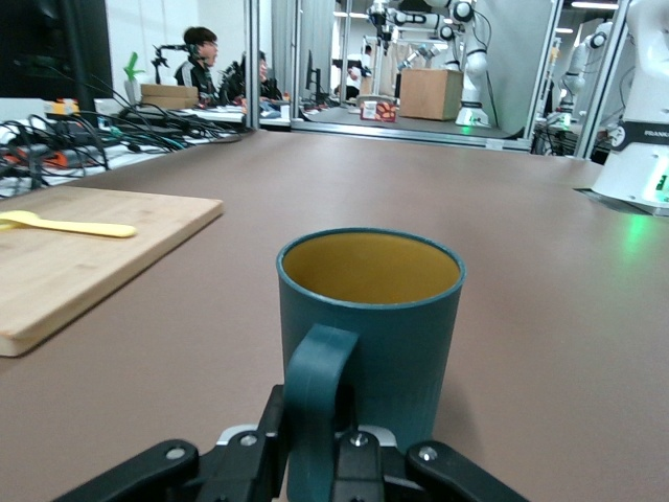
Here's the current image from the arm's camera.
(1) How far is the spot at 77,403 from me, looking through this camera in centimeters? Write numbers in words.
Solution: twenty-two centimetres
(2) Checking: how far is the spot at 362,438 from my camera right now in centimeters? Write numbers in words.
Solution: twelve centimetres
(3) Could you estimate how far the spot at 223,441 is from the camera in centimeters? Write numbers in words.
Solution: twelve centimetres
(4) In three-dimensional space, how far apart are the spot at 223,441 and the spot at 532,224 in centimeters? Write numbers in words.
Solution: fifty-nine centimetres
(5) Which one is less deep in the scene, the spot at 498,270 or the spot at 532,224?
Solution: the spot at 498,270
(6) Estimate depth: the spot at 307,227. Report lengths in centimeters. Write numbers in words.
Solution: fifty-two centimetres
